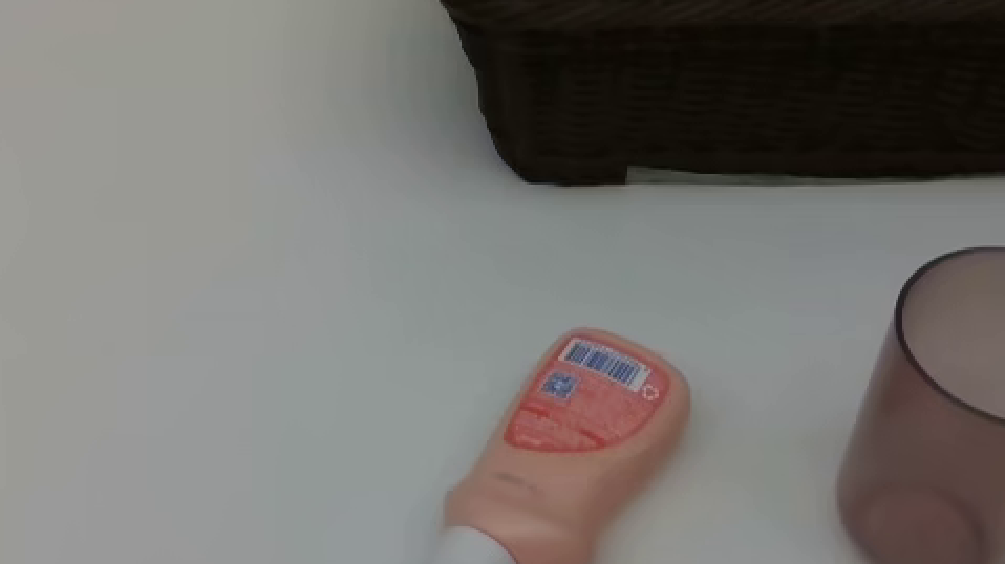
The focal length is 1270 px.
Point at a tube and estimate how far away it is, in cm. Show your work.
Location: (563, 460)
Opposite edges: (487, 445), (607, 526)
Span in pixels = √((607 - 487)² + (526 - 445)²) = 145 px
Real span ≈ 4.8 cm
Distance from the camera = focal length · real span / span in pixels = 1270 · 4.8 / 145 = 42.0 cm
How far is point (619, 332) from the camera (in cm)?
49.2
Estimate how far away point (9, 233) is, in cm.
51.3
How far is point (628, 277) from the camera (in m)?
0.509
